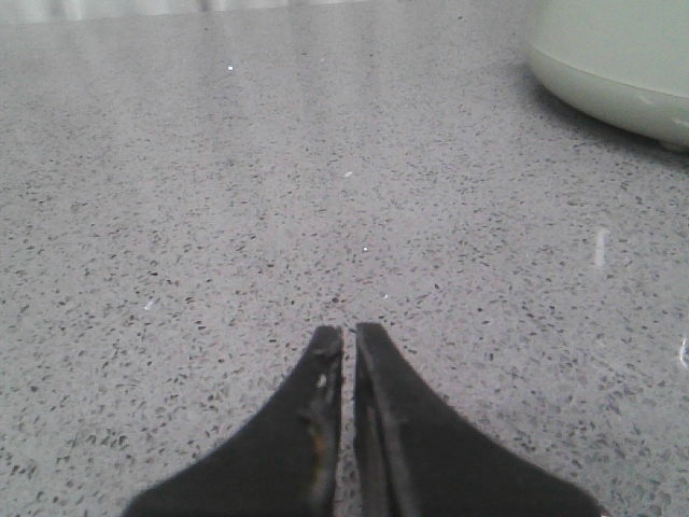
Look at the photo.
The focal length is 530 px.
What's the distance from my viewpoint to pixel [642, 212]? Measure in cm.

23.6 cm.

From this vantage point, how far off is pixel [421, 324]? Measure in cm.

18.8 cm.

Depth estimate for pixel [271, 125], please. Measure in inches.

13.2 in.

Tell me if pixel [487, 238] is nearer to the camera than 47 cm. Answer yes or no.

Yes.

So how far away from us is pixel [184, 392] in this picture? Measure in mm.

170 mm.

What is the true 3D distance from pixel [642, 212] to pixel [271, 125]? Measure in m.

0.212 m.

